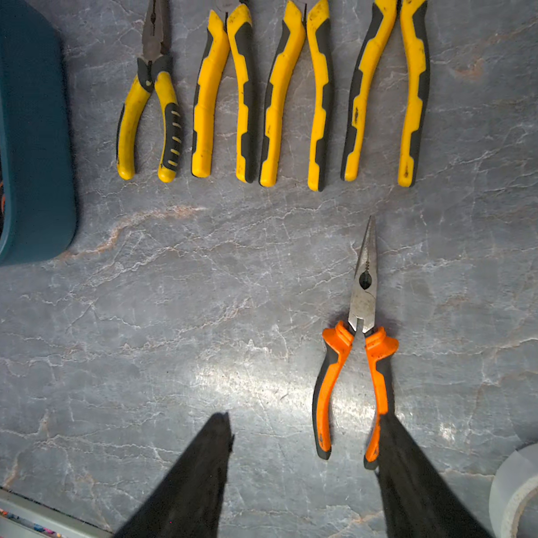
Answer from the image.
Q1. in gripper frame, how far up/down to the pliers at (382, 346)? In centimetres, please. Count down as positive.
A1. 5.1

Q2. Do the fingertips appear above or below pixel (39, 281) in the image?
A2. below

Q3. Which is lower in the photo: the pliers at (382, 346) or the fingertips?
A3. the fingertips

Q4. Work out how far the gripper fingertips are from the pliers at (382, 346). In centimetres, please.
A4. 12.3

